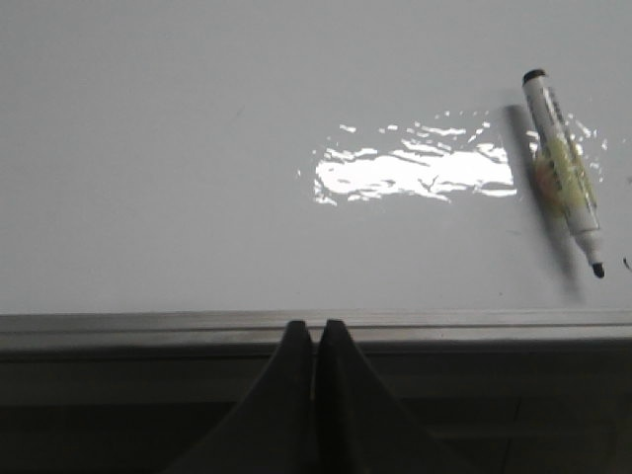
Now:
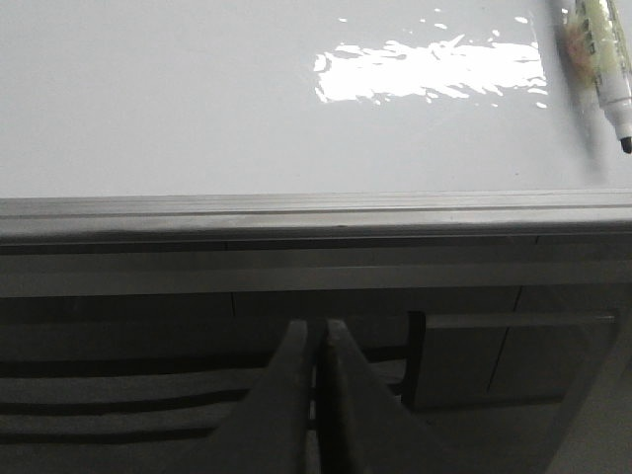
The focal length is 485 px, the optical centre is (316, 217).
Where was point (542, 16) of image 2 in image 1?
[514, 152]
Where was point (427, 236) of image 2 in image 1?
[420, 352]
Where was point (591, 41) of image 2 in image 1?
[557, 179]
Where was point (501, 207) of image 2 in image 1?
[487, 326]
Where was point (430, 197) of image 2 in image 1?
[421, 314]
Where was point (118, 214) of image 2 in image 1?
[129, 330]
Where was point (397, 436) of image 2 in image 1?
on the gripper
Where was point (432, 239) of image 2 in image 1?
[424, 355]
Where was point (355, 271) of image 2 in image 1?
hidden
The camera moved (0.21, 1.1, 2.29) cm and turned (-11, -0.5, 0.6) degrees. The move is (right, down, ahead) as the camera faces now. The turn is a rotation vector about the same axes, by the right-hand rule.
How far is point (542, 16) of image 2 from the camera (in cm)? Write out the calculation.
Same point in image 1: (514, 152)
Lens distortion: small
Without the rotation = (514, 152) rotated by (11, 0.5, -0.6) degrees = (527, 51)
Parallax in y = 51 - 16 = 35 px
Pixels from centre = 51 - 217 = -166 px
Depth = (focal length * move down - pixels from centre * move ahead) / parallax = (485 * 1.1 - (-166) * 2.29) / 35 = (533.5 - (-380.14)) / 35 = 913.64 / 35 = 26.1 cm
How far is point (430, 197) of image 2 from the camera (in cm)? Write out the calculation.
Same point in image 1: (421, 314)
Lens distortion: small
Without the rotation = (421, 314) rotated by (11, 0.5, -0.6) degrees = (424, 219)
Parallax in y = 219 - 197 = 22 px
Pixels from centre = 219 - 217 = 2 px
Depth = (focal length * move down - pixels from centre * move ahead) / parallax = (485 * 1.1 - 2 * 2.29) / 22 = (533.5 - 4.58) / 22 = 528.92 / 22 = 24.0 cm
